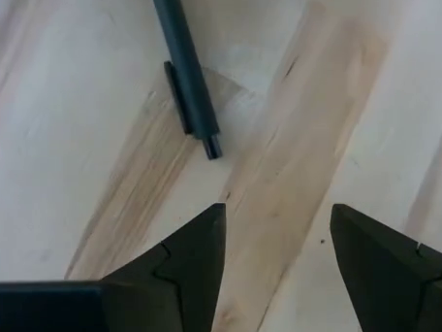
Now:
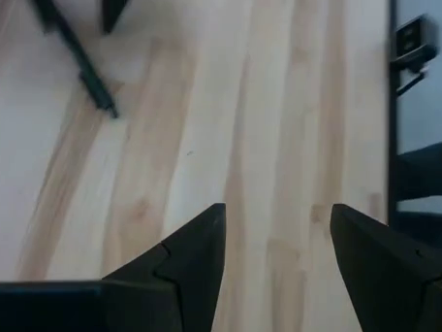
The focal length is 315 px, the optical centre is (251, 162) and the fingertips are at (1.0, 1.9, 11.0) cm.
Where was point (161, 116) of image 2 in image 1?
[300, 152]
